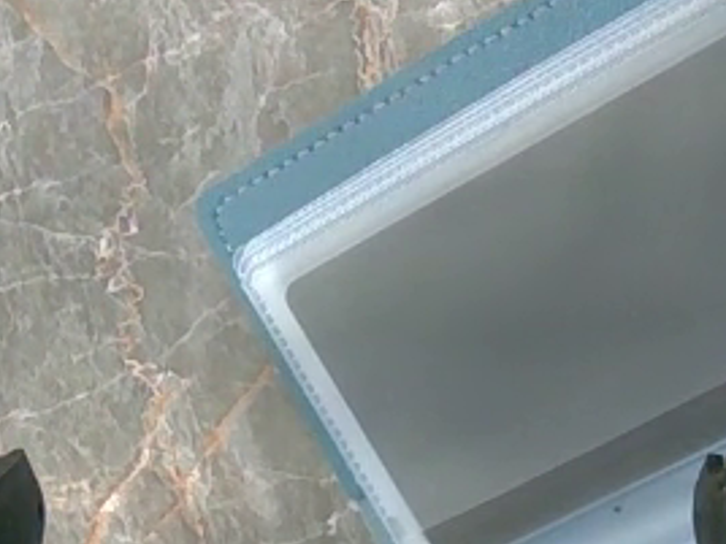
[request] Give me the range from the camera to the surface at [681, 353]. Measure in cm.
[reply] 17.5 cm.
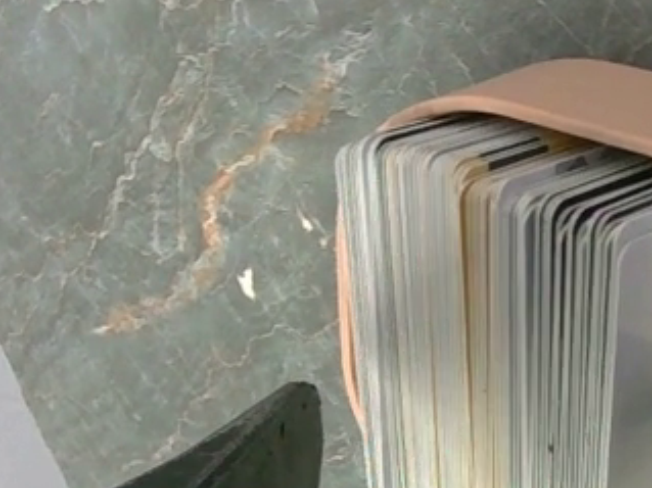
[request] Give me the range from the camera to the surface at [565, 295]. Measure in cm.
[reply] 12.7 cm.
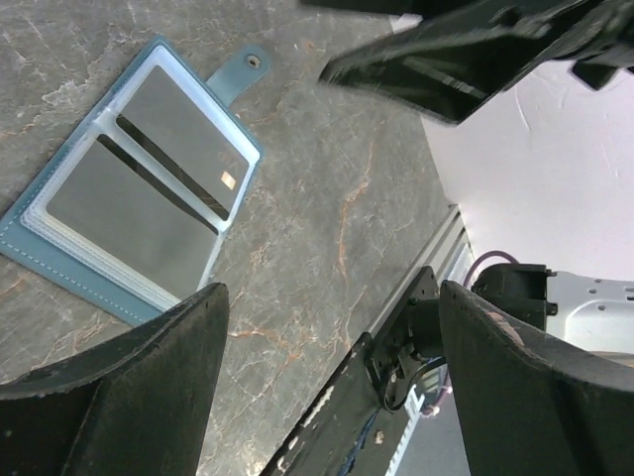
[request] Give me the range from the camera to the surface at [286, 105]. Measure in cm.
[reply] 36.9 cm.
